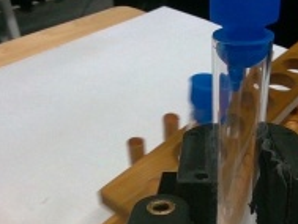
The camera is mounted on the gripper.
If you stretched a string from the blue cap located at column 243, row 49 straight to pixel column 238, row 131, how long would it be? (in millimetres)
19 mm.

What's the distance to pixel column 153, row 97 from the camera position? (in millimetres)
362 mm.

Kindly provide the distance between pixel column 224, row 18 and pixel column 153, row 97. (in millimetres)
299 mm.

